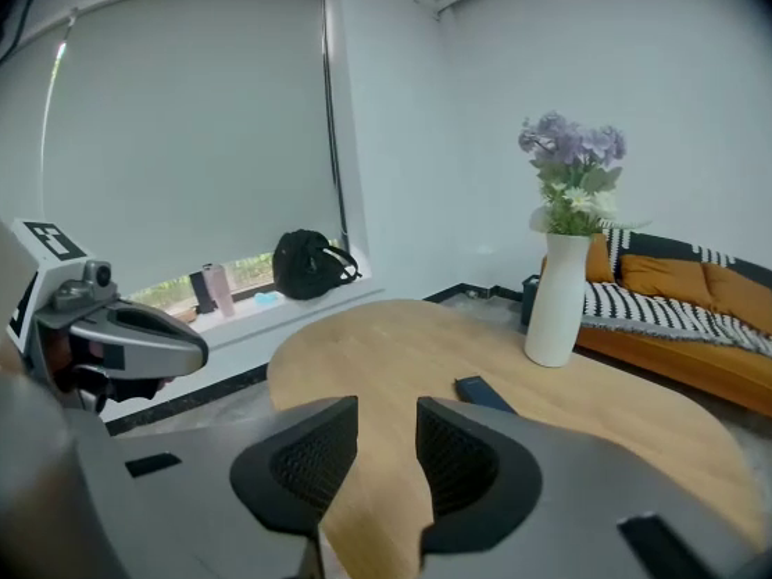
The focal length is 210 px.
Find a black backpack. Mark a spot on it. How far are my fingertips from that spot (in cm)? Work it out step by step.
Where the fingertips would meet: at (373, 394), depth ~ 10.7 cm
Black backpack: at (311, 264), depth ~ 91.7 cm
Forward = object depth - fingertip depth = 91.7 - 10.7 = 81.0 cm
Right of the fingertips ~ -33.2 cm
Down from the fingertips ~ -19.5 cm
Distance = sqrt(forward**2 + right**2 + down**2) = sqrt(81.0**2 + (-33.2)**2 + (-19.5)**2) = 89.7 cm
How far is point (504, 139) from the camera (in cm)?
118.5
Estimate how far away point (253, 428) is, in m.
0.07
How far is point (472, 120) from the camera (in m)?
1.29
